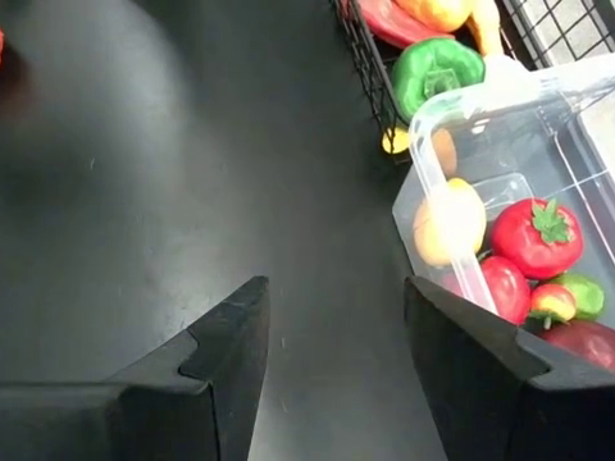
1. Give me the direct distance from the tomato at (537, 236) to the spot at pixel (491, 378).
1. 30.5cm
2. 68.1cm
3. 45.6cm
4. 20.4cm
1.
2. how far away is the spot at pixel (491, 378) from the camera in this shot
1. 12.6cm
2. 6.7cm
3. 3.6cm
2.
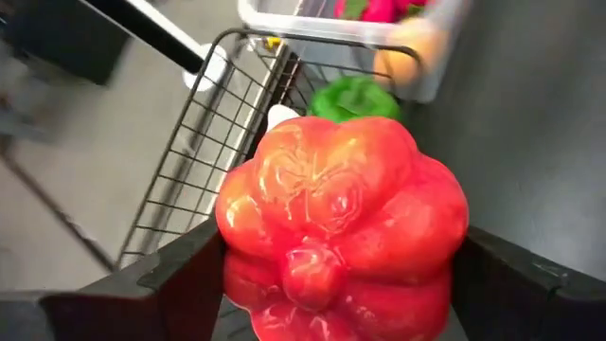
3. Give me the direct distance from the spot at pixel (6, 170) to the lobed red-orange toy pumpkin at (342, 213).
1. 393.1cm
2. 198.7cm
1.
4. how far away is the lobed red-orange toy pumpkin at (342, 213) from the camera in this shot
1. 15.8cm
2. 33.1cm
3. 7.5cm
4. 3.6cm
3.
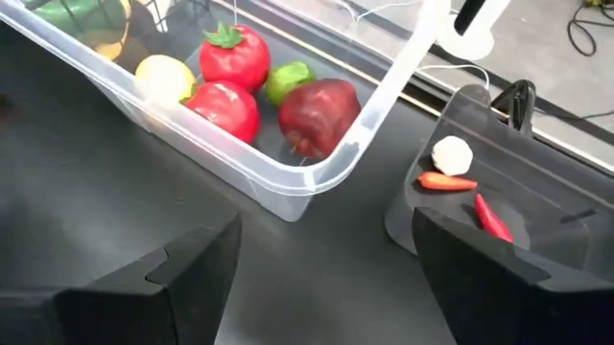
5. Give me the direct distance from the dark red apple at (319, 113) to the low dark tray at (537, 164).
1. 21.4cm
2. 63.5cm
3. 30.7cm
4. 44.2cm
1.
6. how far away is the low dark tray at (537, 164) from the camera in this shot
1. 53.3cm
2. 29.4cm
3. 96.6cm
2.
